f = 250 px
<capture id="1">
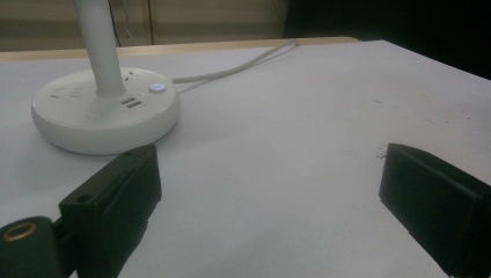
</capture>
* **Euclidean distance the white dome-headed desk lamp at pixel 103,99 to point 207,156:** 10 centimeters.
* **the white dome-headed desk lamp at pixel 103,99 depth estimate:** 21 centimeters.
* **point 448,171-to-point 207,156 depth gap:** 15 centimeters.
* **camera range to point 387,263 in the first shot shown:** 16 centimeters.
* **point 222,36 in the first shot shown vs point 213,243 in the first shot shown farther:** Point 222,36 in the first shot shown.
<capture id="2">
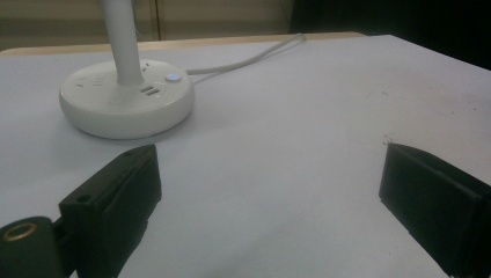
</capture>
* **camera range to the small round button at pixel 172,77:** 25 centimeters.
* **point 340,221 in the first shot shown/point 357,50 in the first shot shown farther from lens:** Point 357,50 in the first shot shown.
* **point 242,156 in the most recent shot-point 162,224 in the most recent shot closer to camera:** Point 162,224 in the most recent shot.
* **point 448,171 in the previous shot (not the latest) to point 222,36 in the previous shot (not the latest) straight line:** 168 centimeters.
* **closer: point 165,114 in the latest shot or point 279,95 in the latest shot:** Point 165,114 in the latest shot.
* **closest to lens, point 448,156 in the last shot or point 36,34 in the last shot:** Point 448,156 in the last shot.
